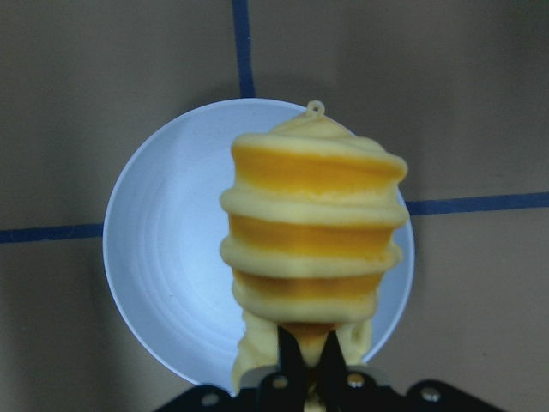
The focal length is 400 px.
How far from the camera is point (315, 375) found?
0.447 ft

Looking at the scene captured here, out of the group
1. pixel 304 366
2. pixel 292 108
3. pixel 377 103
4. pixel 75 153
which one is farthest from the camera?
pixel 75 153

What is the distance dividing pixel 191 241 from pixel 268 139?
172mm

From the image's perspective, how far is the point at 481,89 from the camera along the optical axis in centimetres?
25.3

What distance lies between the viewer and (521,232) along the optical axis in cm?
26.7

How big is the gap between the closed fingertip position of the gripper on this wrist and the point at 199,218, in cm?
14.6

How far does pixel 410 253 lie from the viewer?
24.7 centimetres

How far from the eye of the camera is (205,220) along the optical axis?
0.922 ft

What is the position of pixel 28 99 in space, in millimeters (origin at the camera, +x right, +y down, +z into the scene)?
(-172, -74, 277)

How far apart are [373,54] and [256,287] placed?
18.6cm

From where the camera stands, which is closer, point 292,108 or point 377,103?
point 292,108

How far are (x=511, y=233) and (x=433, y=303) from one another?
0.231ft

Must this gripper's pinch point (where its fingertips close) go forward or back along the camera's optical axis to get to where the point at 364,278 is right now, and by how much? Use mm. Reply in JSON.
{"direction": "back", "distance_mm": 26}

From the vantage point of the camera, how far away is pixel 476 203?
266 millimetres

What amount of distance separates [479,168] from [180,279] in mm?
219

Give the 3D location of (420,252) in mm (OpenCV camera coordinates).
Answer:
(99, 32, 274)

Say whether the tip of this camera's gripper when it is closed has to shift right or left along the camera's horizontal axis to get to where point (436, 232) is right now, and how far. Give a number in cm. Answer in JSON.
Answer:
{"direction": "right", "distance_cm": 9.7}

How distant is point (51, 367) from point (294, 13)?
318 mm

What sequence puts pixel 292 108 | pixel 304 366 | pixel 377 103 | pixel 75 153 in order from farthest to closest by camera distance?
pixel 75 153 > pixel 377 103 > pixel 292 108 > pixel 304 366

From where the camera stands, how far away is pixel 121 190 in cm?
25.6

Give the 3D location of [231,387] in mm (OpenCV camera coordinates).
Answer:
(-31, 125, 274)

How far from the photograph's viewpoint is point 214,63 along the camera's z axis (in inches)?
10.36

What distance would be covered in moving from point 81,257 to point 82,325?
0.05 m

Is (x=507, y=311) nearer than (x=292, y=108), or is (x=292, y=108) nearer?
(x=292, y=108)

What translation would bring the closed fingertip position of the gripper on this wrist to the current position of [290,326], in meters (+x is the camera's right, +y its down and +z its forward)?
(-0.007, -0.017, -0.025)

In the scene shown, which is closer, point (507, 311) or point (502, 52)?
point (502, 52)

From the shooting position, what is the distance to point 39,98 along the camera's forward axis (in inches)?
10.86
